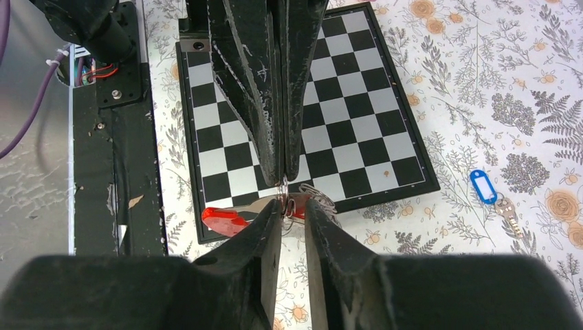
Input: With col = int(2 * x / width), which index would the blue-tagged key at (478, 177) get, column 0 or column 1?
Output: column 1
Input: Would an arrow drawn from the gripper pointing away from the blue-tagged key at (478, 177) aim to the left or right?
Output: left
